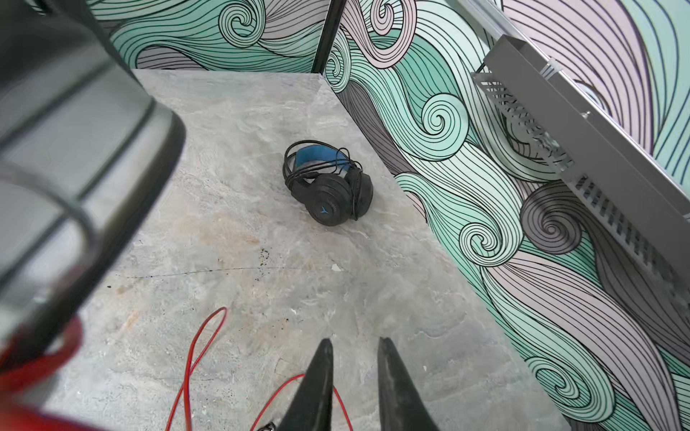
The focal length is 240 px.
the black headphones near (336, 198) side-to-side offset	1 in left
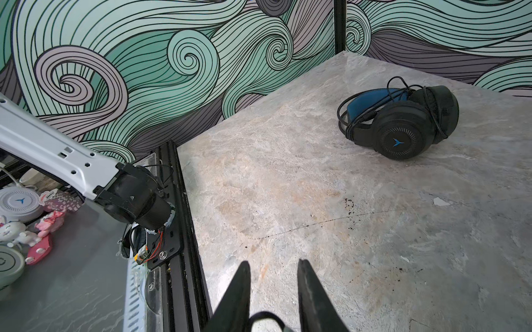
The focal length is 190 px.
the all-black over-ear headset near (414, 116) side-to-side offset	9 in right
